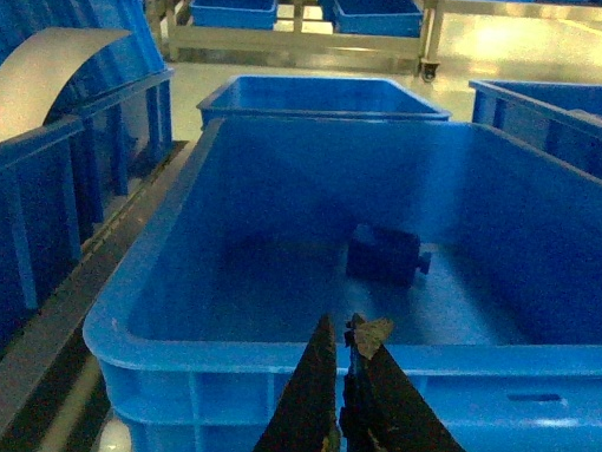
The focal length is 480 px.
How far apart are the surface at (292, 447) and the surface at (177, 234) in real space, point to point? Answer in a sentence. -> It comes to 22.3 cm.
what depth is the surface at (159, 314) at
Answer in a sentence. -> That's 23.8 cm.
Please estimate how far the surface at (122, 69) lies from the surface at (159, 314). Answer in a sentence. -> My estimate is 57.7 cm.
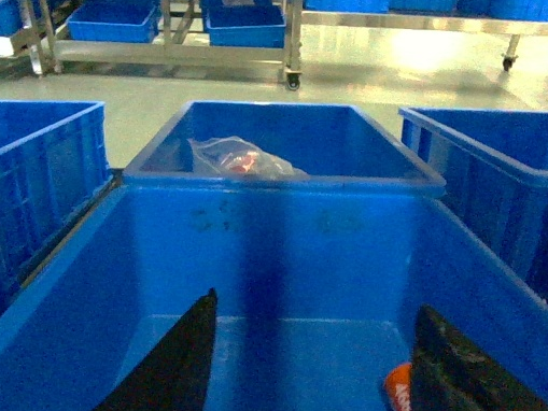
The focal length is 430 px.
How far apart are the surface at (4, 117) and the surface at (74, 300) in real space, point to point? Answer in a sentence. -> It comes to 75.6 cm.
what depth is the surface at (4, 117) at
Answer in a sentence. -> That's 87.6 cm.
Please estimate how far the surface at (378, 313) lies from the surface at (399, 360). Answer in a sentence. -> My estimate is 6.2 cm.
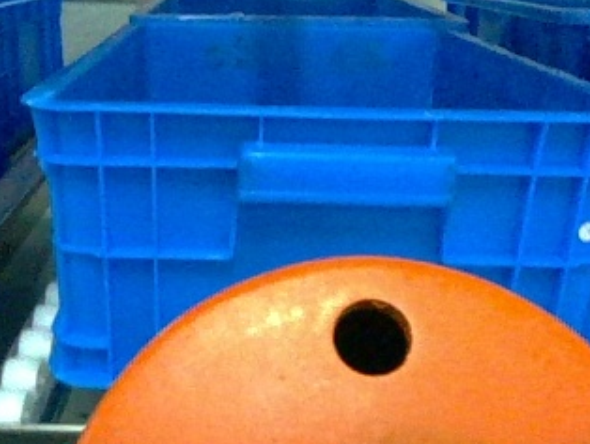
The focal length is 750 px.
How far apart are the surface at (96, 333) and the surface at (250, 66) in real space, point to point? Answer in a sentence. -> It comes to 43.4 cm.
what depth is the surface at (491, 136) at
Answer in a sentence. -> That's 38.0 cm.
Please estimate how far the surface at (145, 89) lies from the surface at (523, 345). Answer in a sentence. -> My estimate is 71.3 cm.
